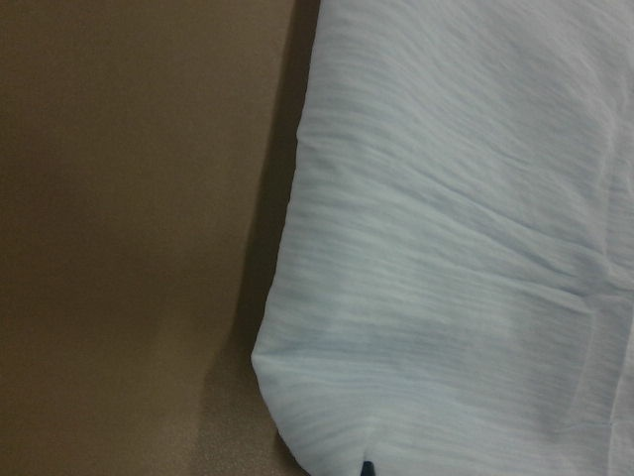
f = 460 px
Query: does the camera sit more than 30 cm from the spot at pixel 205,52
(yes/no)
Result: No.
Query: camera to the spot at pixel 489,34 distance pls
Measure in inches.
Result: 7.7 in.
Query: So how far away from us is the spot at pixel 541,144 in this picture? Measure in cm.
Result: 21.5 cm.
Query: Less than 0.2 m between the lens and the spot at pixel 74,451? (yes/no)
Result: Yes.
